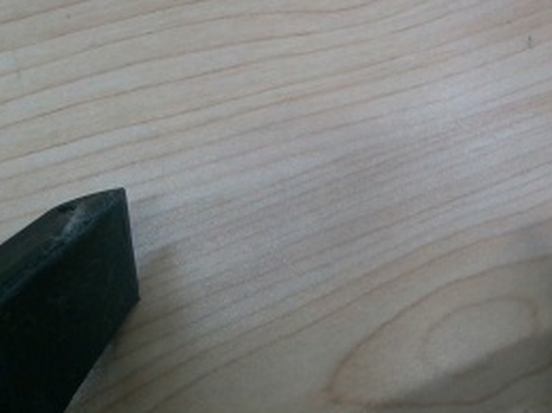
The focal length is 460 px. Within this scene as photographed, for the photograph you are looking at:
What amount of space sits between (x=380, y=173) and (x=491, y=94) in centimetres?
3.7

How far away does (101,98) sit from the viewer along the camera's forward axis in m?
0.121

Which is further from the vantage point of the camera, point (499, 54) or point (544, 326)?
point (499, 54)

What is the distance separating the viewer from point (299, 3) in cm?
12.9

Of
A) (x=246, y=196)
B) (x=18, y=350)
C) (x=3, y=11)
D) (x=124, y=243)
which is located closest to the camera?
(x=18, y=350)

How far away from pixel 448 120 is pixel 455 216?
26 mm

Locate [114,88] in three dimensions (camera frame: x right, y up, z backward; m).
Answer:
(-0.041, 0.030, -0.122)

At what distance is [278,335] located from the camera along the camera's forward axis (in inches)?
3.70

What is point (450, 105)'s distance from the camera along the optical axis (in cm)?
11.2

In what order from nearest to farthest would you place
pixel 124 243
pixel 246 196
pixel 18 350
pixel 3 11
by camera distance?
pixel 18 350 → pixel 124 243 → pixel 246 196 → pixel 3 11

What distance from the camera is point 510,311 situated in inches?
3.60

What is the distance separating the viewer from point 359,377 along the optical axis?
89 mm

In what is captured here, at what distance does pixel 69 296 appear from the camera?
0.070m

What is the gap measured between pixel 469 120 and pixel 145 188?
79mm

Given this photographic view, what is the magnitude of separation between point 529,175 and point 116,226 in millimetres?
90

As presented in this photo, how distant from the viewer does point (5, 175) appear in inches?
4.47

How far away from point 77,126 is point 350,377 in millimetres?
87

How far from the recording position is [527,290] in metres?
0.093

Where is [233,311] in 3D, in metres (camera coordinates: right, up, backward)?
(-0.008, -0.022, -0.097)

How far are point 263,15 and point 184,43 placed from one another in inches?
0.91

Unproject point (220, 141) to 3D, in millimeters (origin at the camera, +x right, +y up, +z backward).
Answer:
(-13, 16, -113)

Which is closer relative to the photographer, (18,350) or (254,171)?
(18,350)

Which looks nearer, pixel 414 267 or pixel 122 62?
pixel 414 267
